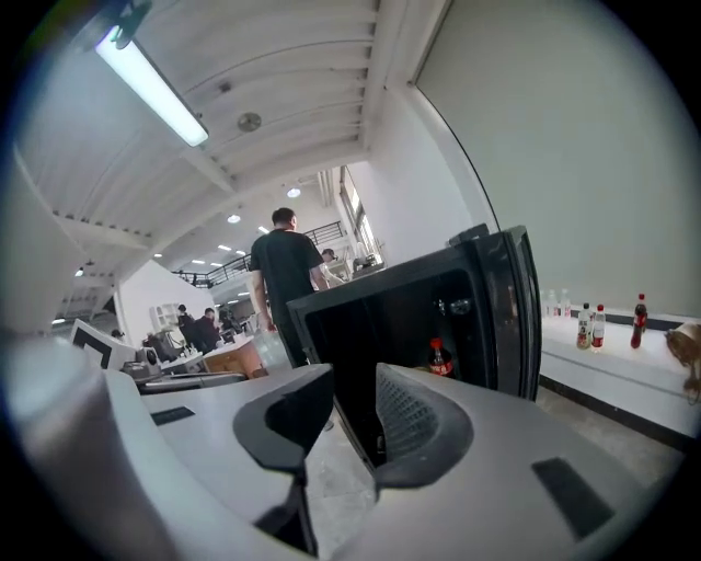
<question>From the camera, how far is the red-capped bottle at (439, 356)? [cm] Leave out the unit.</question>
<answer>40.4</answer>
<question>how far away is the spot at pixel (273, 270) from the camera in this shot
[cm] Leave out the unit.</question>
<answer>111.3</answer>
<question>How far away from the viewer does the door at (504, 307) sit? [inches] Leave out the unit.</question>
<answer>7.2</answer>
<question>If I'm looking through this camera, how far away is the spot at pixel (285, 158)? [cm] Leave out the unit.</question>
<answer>203.6</answer>
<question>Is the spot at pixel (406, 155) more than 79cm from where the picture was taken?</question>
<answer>yep</answer>
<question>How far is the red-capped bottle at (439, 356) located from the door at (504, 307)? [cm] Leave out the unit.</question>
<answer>28.2</answer>
